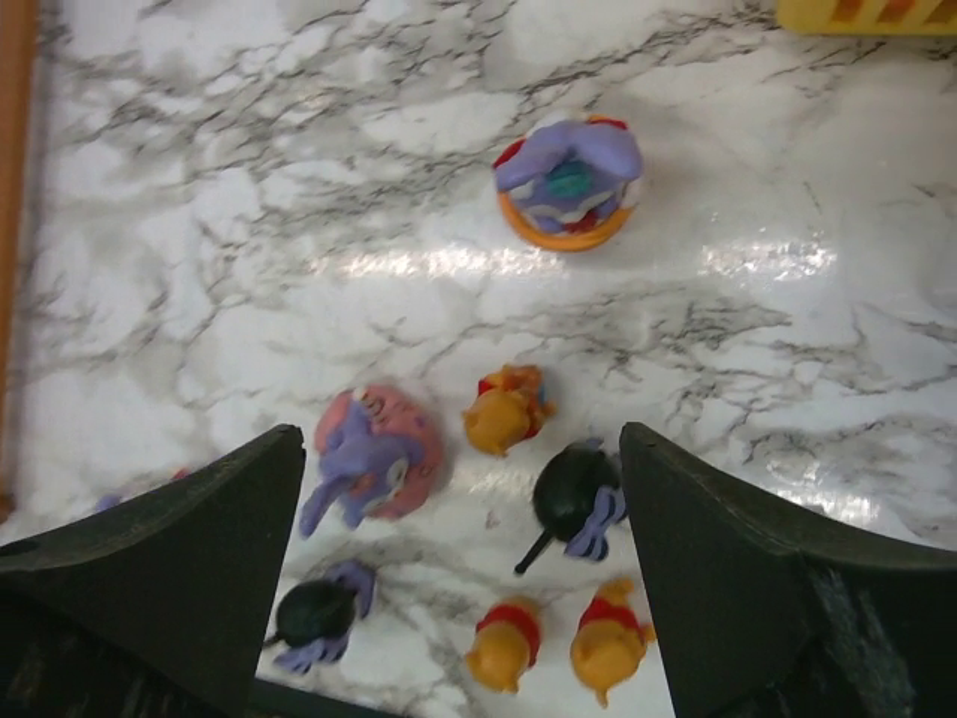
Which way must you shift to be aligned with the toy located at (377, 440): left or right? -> left
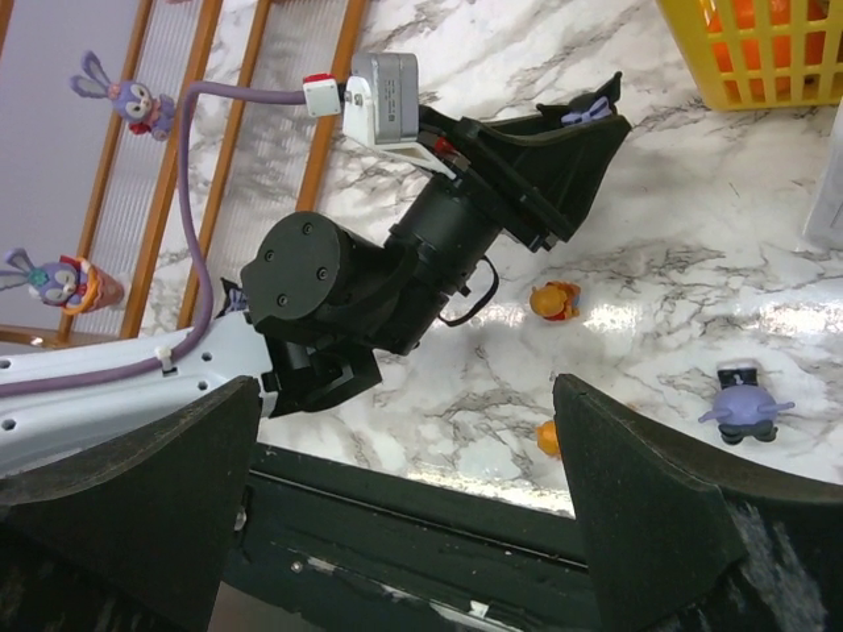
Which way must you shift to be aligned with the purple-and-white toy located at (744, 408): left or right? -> right
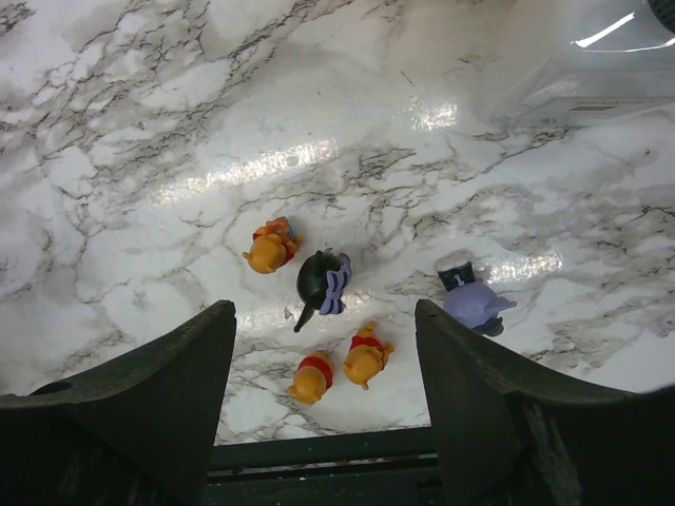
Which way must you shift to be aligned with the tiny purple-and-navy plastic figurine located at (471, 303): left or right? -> right
